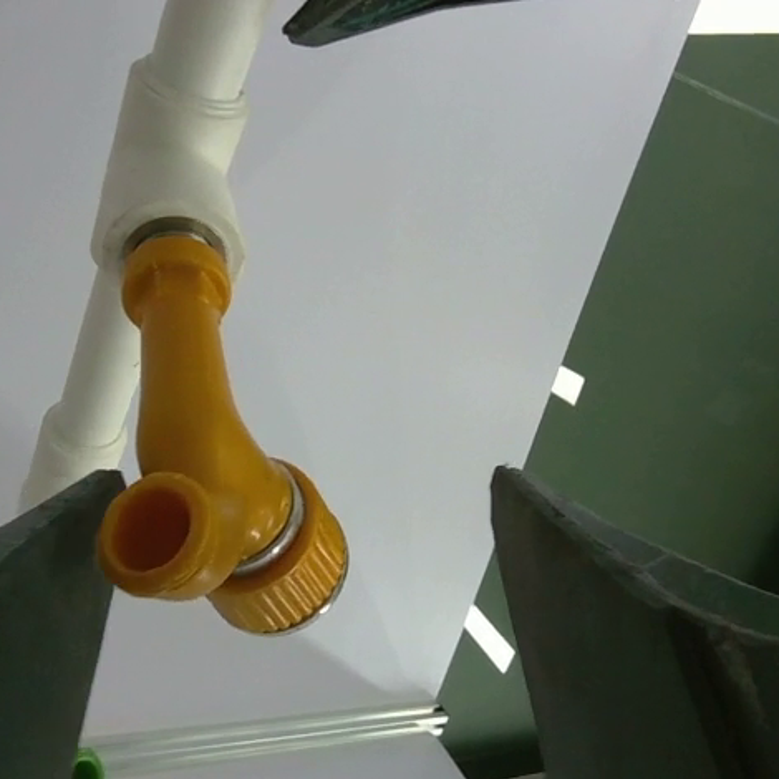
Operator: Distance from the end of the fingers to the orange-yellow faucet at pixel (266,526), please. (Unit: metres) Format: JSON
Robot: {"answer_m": 0.017}
